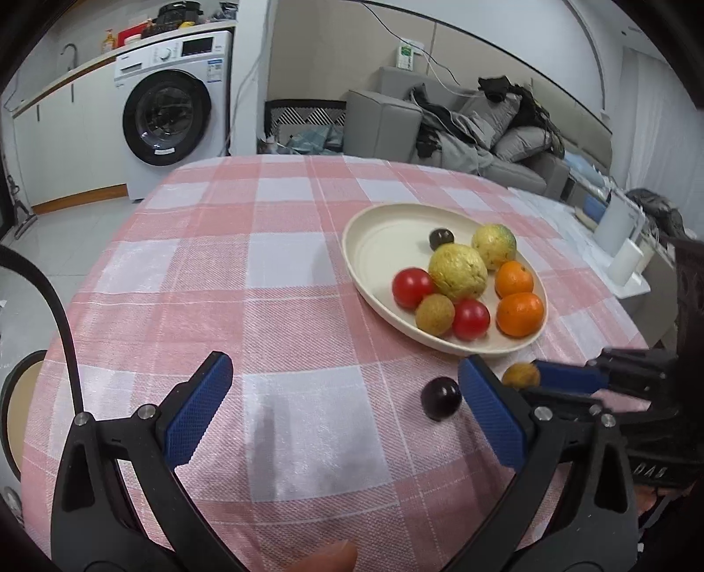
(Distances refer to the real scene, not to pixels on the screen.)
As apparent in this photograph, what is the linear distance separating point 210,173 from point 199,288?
25.8cm

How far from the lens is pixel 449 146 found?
106.7 centimetres

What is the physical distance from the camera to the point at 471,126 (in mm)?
1135

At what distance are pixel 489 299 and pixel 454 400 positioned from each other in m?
0.125

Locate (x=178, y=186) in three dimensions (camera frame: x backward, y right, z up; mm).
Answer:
(-322, -239, 128)

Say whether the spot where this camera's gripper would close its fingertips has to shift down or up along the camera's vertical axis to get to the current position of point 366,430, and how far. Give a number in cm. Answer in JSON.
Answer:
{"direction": "down", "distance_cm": 5.1}

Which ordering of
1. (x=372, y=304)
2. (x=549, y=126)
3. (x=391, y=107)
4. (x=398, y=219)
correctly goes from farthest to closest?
(x=549, y=126) > (x=391, y=107) > (x=398, y=219) > (x=372, y=304)

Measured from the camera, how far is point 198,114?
90.9 cm

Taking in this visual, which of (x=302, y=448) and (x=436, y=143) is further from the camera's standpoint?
(x=436, y=143)

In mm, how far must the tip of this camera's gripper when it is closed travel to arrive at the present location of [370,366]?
44

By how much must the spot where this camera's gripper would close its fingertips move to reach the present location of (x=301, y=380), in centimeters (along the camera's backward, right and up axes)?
(-2.0, -2.5, -2.7)

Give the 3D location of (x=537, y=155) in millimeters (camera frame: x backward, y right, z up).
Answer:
(-1311, 1269, 783)

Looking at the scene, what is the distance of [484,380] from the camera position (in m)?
0.087

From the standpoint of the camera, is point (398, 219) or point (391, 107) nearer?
point (398, 219)

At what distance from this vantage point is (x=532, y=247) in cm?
32.5

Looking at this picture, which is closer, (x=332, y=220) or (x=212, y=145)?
(x=332, y=220)

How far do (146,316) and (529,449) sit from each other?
0.758 ft

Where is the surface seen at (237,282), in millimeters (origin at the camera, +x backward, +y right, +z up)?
(-203, -85, -5)

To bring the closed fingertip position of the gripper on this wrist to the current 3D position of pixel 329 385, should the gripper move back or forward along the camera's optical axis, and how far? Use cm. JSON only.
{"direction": "forward", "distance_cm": 2.0}

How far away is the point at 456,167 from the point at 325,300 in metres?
1.172

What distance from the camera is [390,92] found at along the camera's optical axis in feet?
4.523

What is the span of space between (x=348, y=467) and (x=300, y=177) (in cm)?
36.5

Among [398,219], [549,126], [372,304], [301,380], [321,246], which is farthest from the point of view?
[549,126]

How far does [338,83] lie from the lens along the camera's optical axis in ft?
4.654

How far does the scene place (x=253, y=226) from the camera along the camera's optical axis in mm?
264

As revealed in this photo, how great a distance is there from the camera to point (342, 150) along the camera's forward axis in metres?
1.626

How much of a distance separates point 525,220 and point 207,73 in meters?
1.271
